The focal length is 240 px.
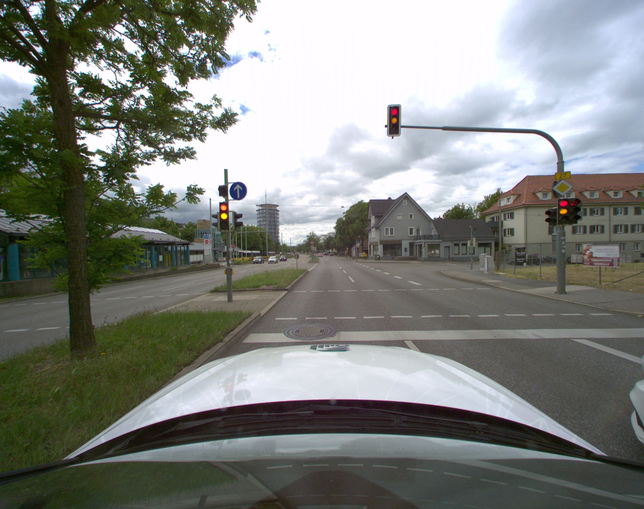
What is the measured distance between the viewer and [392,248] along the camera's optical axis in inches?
1983

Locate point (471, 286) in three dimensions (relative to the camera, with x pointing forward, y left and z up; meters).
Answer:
(10.86, -6.55, -1.47)

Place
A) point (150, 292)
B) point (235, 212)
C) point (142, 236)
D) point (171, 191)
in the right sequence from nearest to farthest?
point (142, 236), point (171, 191), point (235, 212), point (150, 292)

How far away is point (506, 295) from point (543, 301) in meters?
1.06

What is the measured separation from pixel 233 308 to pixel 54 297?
11.9 m

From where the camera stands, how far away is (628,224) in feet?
129

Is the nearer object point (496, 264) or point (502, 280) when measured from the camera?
point (502, 280)

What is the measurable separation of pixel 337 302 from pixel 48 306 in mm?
10689

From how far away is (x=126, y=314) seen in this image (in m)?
5.02

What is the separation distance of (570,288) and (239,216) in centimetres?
1214

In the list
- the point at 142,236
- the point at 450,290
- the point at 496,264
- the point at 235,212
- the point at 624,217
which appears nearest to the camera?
the point at 142,236

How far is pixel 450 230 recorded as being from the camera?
40.9 m

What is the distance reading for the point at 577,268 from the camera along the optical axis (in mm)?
15002

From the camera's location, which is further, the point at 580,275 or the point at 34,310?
the point at 580,275

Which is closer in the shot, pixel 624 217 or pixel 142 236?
pixel 142 236

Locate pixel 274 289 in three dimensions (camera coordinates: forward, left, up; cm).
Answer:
(995, 214, -148)

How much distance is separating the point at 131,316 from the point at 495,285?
1290 cm

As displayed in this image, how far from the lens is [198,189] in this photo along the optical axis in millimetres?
3870

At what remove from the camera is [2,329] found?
18.6ft

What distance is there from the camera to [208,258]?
34.3 metres

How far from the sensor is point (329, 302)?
24.9 feet

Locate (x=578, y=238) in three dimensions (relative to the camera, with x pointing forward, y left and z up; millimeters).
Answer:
(39484, -41209, 2373)

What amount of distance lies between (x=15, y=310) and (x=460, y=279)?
18892 mm
